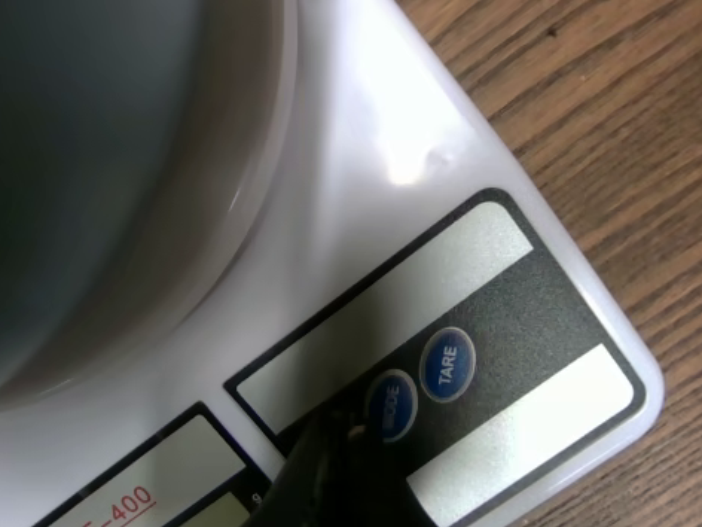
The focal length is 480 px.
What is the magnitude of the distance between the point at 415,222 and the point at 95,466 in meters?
0.085

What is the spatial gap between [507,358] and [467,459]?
2.3cm

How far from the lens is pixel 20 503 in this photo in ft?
0.344

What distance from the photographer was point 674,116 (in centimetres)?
10.8

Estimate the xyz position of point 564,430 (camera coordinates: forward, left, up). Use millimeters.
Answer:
(99, -44, -34)

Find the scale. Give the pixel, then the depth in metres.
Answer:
(369, 185), 0.093 metres

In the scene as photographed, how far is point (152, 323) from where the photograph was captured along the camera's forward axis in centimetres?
9.8

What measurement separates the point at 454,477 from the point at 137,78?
0.339ft

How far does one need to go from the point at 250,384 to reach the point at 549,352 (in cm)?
6.1

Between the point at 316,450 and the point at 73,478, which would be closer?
the point at 316,450

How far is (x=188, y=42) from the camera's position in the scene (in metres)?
0.093

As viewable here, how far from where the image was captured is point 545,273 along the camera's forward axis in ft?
0.308

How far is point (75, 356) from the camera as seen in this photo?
100mm

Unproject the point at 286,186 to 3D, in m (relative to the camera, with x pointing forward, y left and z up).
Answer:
(0.094, 0.013, 0.015)

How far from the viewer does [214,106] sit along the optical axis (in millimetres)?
93

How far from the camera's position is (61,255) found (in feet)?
0.319
